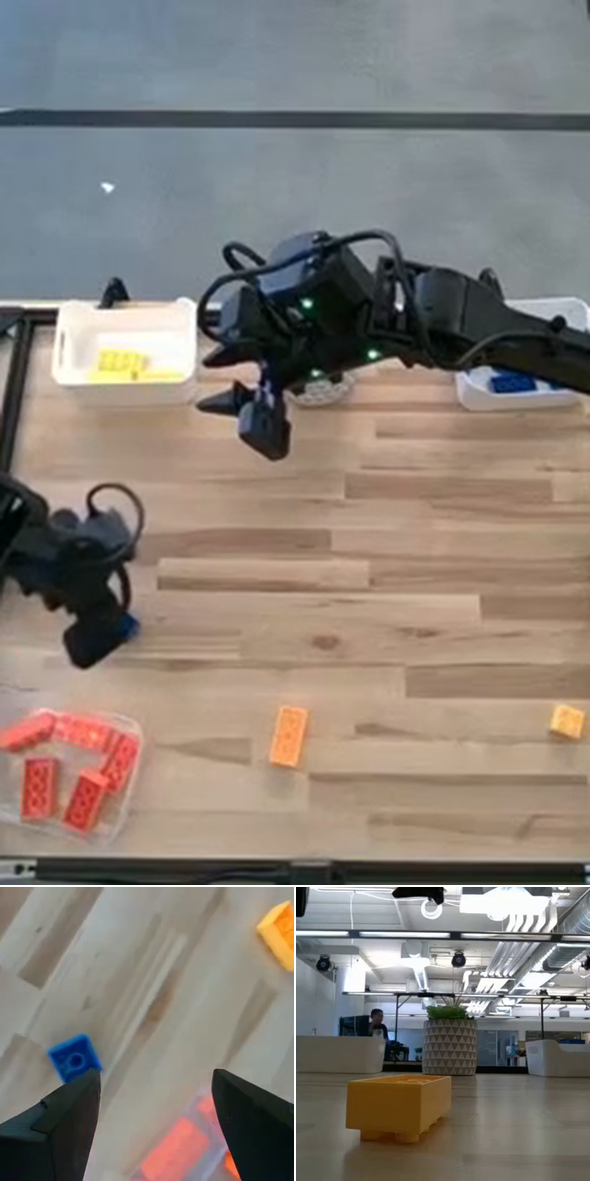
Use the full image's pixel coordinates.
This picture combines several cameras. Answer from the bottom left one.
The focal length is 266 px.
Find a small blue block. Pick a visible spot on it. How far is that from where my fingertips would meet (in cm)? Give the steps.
Where the fingertips would meet: at (161, 1082), depth ≈ 11.0 cm
Small blue block: at (73, 1059), depth ≈ 21.3 cm
Ahead = object depth - fingertip depth = 21.3 - 11.0 = 10.3 cm
Right of the fingertips ≈ -6.0 cm
Down from the fingertips ≈ 0.0 cm
Straight-line distance = sqrt(ahead^2 + right^2 + down^2) = sqrt(10.3^2 + (-6.0)^2 + 0.0^2) = 11.9 cm
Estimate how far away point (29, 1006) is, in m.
0.21
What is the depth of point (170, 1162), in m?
0.27
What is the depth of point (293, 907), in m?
0.29
